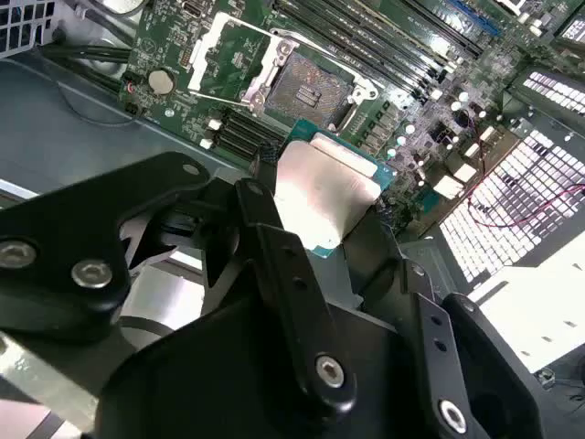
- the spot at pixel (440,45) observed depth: 28.2 centimetres
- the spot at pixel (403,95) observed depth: 30.7 centimetres
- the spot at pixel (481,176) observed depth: 31.4 centimetres
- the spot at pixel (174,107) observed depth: 31.8 centimetres
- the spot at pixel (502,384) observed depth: 8.9 centimetres
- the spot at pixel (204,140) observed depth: 31.7 centimetres
